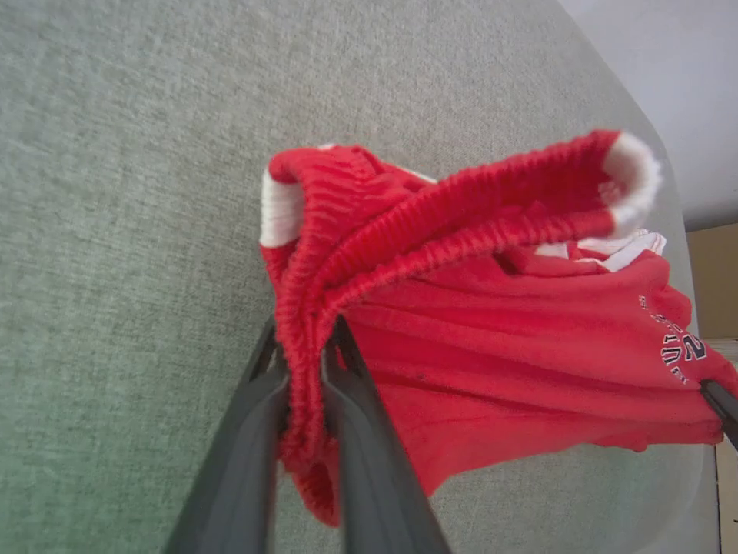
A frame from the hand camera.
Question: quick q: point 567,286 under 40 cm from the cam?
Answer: Yes

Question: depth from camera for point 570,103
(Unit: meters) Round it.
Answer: 0.28 m.

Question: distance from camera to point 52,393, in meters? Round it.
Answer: Looks like 0.08 m.

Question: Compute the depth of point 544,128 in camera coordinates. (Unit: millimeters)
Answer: Roughly 242 mm from the viewpoint.

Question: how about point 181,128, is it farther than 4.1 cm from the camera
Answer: Yes

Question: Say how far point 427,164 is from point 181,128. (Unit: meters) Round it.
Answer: Roughly 0.10 m in a straight line.

